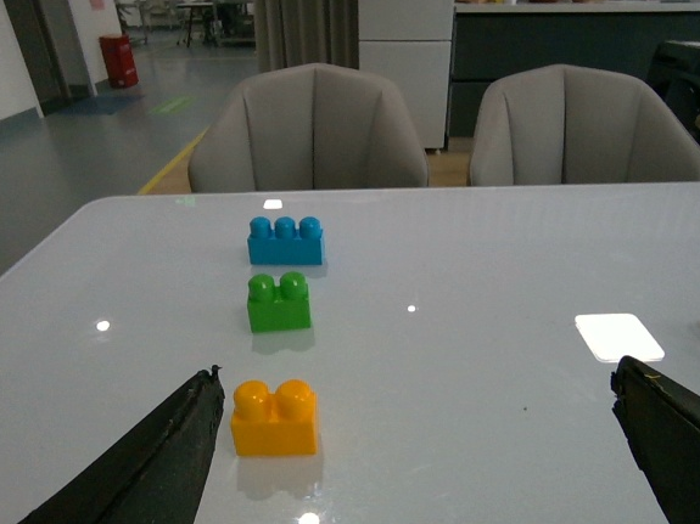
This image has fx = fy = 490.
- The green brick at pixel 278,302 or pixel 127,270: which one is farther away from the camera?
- pixel 127,270
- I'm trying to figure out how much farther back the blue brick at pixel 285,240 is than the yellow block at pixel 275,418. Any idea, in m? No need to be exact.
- approx. 0.25m
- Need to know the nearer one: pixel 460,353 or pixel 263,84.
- pixel 460,353
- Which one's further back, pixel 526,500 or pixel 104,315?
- pixel 104,315
